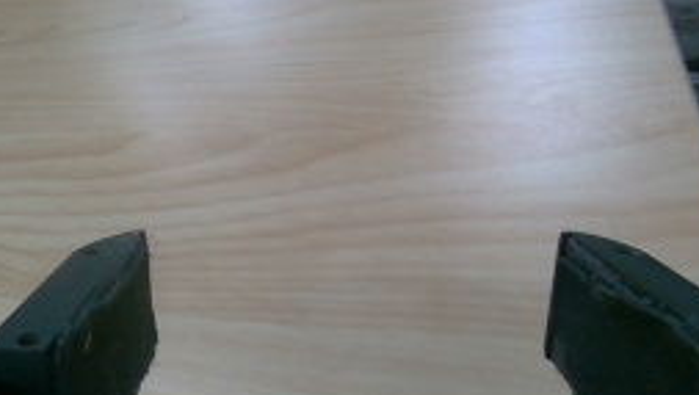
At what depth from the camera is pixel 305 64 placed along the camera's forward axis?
0.259 meters

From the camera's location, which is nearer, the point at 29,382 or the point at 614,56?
the point at 29,382

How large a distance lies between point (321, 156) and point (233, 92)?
0.062m

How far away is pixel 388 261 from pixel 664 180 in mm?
85

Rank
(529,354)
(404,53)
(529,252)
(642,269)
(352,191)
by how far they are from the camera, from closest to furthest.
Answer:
(642,269) < (529,354) < (529,252) < (352,191) < (404,53)

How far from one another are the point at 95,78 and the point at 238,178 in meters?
0.116

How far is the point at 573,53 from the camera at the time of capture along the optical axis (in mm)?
238

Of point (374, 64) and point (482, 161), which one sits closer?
point (482, 161)

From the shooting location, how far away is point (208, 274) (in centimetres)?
17.9

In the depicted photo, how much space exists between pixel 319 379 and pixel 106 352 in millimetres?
81

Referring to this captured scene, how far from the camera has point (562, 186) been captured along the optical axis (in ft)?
0.616

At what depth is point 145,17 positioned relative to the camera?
1.043 ft

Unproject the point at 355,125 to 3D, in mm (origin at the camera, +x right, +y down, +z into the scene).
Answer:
(2, -26, 223)

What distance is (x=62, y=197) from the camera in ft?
0.707

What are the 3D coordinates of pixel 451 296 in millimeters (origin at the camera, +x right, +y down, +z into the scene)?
(27, 27, 163)

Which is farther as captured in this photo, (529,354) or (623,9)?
(623,9)

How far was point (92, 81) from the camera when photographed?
277 millimetres

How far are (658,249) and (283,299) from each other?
0.102 meters

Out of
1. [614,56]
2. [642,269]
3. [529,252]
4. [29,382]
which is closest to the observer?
[29,382]

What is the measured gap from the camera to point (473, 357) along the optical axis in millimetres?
149

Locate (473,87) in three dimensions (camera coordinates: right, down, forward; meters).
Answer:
(0.046, -0.041, 0.231)

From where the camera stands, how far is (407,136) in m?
0.215

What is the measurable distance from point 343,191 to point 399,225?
0.080ft
